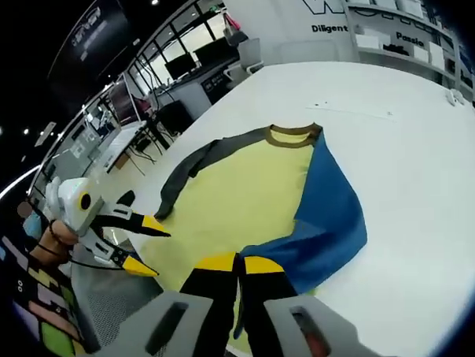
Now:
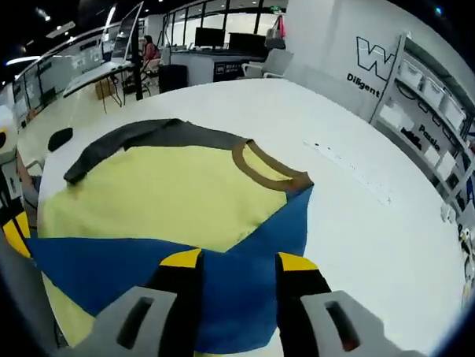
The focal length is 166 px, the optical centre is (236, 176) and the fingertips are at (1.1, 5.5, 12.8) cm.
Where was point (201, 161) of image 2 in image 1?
[250, 155]
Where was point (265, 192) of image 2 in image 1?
[300, 151]
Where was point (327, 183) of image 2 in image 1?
[337, 126]
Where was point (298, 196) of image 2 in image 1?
[318, 140]
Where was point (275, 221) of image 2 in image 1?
[313, 161]
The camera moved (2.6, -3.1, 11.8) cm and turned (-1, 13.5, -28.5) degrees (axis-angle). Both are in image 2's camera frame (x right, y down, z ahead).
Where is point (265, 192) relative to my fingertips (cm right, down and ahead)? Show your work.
Same point in image 1: (300, 151)
Lens distortion: small
Corrected for the turn = (300, 151) rotated by (1, -13.5, 28.5) degrees = (264, 172)
Shift in y = 172 - 192 = -20 px
Pixels from centre = 172 - 176 = -4 px
Depth = (focal length * move down - pixels from centre * move ahead) / shift = (166 * (-3.1) - (-4) * 11.8) / (-20) = (-514.6 - (-47.2)) / (-20) = -467.4 / (-20) = 23.4 cm
Right of the camera = (x - centre x) * depth / focal length = (265 - 236) * 23.4 / 166 = 4.1 cm
Down from the camera = (y - centre y) * depth / focal length = (192 - 176) * 23.4 / 166 = 2.3 cm
From the fingertips = (right, down, depth) - fingertips = (4.1, 2.3, 23.4) - (1.1, 5.5, 12.8) = (3.0, -3.2, 10.6) cm
Would closing now pinch that exact spot? no
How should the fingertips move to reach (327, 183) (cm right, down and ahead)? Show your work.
Same point in image 1: (337, 126)
Lens distortion: too large to triangulate
Depth by eye ~ 26.6 cm
Right of the camera ~ 16.4 cm
Down from the camera ~ 1.1 cm
From the fingertips = (right, down, depth) - fingertips = (16.4, 1.1, 26.6) - (1.1, 5.5, 12.8) = (15.3, -4.4, 13.8) cm
Would closing now pinch that exact spot? no
